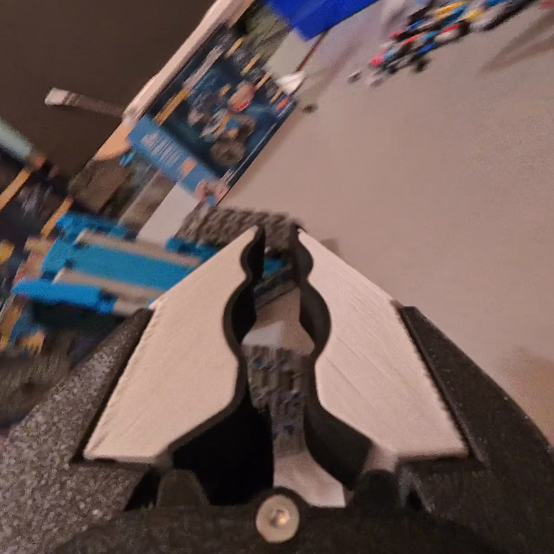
**Of the two, pixel (x=74, y=11) and pixel (x=489, y=86), which is closest to the camera?**
Pixel (x=489, y=86) is closer to the camera.

**What's the camera depth reading for pixel (x=472, y=385), in cm?**
About 7.5 centimeters from the camera.

**Say whether pixel (x=260, y=272) is located less than 5 centimeters from the camera that shot this. Return a boolean.**
False

**How far does pixel (x=87, y=304) lie from the point of view of this shot, in cm?**
Maybe 19.5 centimeters.

**Find the real distance, not the image one, between pixel (x=96, y=471) and pixel (x=260, y=272). Use cm.**
They're about 8.0 centimeters apart.

**From where the camera is, is pixel (x=108, y=265) the more distant one compared to pixel (x=96, y=471)? Return a boolean.**
True

**Calculate the distance from pixel (x=74, y=11) to pixel (x=87, y=304). Use cm.**
Straight line: 40.4 centimeters.

**Pixel (x=108, y=265) and pixel (x=472, y=385): distance, in cm?**
About 19.3 centimeters, straight-line.

